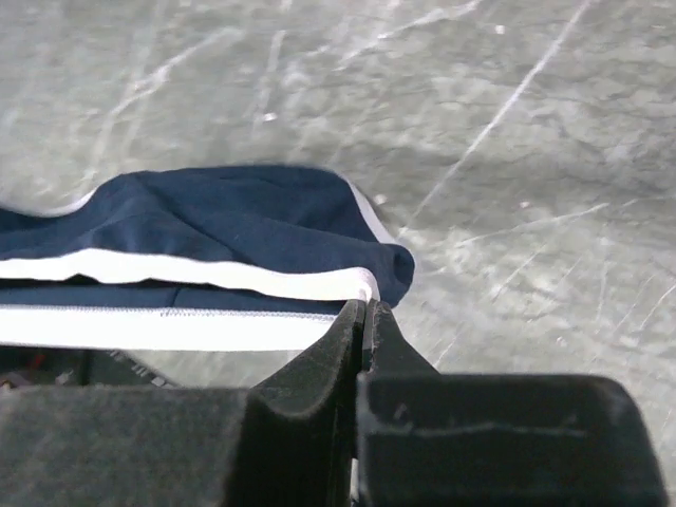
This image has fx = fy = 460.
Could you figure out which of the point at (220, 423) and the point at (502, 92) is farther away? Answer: I think the point at (502, 92).
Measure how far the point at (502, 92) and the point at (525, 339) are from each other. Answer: About 0.156 meters, straight-line.
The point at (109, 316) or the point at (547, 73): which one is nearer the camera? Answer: That's the point at (109, 316).
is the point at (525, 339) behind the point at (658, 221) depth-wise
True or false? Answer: True.
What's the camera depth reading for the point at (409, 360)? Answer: Somewhere near 0.091 meters.
